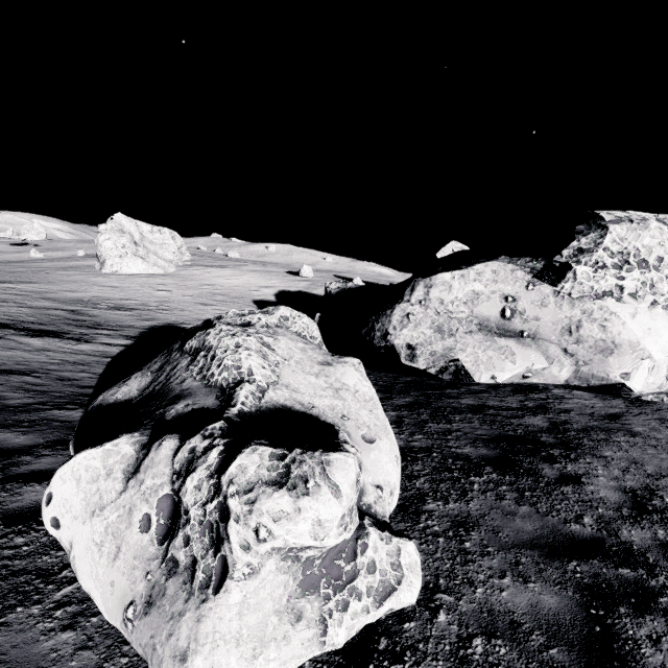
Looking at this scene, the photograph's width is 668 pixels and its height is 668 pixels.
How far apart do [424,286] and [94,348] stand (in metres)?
15.5

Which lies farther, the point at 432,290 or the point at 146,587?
the point at 432,290

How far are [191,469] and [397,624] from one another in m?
2.46

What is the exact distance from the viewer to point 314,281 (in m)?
46.2

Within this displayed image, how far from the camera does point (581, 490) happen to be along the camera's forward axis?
6.24 m

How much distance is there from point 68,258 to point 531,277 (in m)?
67.2

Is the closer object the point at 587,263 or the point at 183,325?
the point at 587,263

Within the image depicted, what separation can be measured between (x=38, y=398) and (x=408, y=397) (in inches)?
427

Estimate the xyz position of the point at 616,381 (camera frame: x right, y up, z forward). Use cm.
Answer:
(979, -165, 1158)

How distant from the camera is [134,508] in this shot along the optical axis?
9.46 feet

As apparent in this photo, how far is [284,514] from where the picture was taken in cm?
220

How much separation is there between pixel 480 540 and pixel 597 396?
12976mm

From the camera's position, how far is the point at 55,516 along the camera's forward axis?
3.14 meters

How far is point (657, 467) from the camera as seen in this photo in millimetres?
7543

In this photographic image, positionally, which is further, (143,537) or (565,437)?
(565,437)

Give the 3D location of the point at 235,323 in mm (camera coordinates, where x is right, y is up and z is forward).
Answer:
(-1866, 207, 6320)

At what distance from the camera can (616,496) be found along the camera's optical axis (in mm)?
6117

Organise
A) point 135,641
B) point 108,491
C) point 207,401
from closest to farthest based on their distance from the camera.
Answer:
point 135,641 < point 108,491 < point 207,401

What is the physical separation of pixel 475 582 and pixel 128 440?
13.3 ft

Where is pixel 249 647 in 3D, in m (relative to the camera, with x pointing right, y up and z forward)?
(-0.55, -2.07, 2.20)

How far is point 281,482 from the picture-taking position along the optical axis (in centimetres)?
238

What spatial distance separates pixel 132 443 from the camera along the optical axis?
3.31 meters

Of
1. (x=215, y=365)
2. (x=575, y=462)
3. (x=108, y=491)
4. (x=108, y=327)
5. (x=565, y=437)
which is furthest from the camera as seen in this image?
(x=108, y=327)
